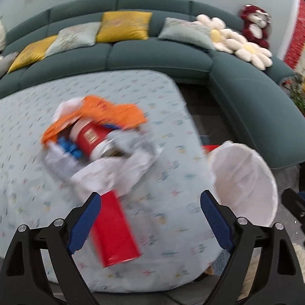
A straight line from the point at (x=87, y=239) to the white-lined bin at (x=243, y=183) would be 45.8cm long.
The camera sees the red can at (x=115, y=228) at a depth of 14.9cm.
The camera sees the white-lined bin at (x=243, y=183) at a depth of 40.0cm.
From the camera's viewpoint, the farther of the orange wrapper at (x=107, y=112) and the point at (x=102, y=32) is the point at (x=102, y=32).
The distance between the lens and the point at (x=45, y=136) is 21.1cm.
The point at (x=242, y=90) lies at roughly 59.1cm from the camera.
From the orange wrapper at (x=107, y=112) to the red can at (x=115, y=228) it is 18.3cm.
